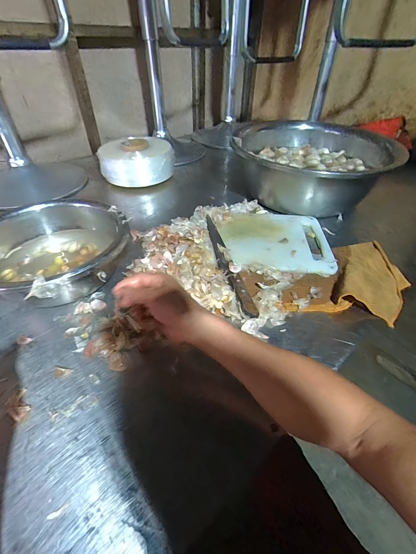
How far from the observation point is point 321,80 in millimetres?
958

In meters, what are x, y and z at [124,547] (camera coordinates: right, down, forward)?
(-0.084, 0.273, 0.258)

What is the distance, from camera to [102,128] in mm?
1188

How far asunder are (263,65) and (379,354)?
1675 mm

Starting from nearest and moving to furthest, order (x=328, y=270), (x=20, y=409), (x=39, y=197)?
1. (x=20, y=409)
2. (x=328, y=270)
3. (x=39, y=197)

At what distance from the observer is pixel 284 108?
4.675 feet

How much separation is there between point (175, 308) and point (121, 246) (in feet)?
0.66

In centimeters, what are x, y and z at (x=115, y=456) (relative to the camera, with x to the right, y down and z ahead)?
(-11.4, 22.3, 31.8)

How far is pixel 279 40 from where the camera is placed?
4.169 ft

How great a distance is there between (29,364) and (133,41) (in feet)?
4.27

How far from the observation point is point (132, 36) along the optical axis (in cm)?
105.6

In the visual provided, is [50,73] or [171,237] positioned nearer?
[171,237]

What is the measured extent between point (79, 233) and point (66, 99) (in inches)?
30.49

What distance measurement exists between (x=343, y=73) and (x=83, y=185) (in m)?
1.20

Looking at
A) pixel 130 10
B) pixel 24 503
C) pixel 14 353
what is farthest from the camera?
pixel 130 10

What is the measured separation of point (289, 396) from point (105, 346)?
0.29 m

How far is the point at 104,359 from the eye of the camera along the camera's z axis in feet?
1.33

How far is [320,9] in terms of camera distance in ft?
3.50

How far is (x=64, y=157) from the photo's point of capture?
1.13 m

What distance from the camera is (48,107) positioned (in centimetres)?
100.9

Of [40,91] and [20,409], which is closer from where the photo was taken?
[20,409]

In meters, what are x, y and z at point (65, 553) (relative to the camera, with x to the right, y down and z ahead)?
(-0.142, 0.275, 0.255)

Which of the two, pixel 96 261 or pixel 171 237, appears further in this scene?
pixel 171 237
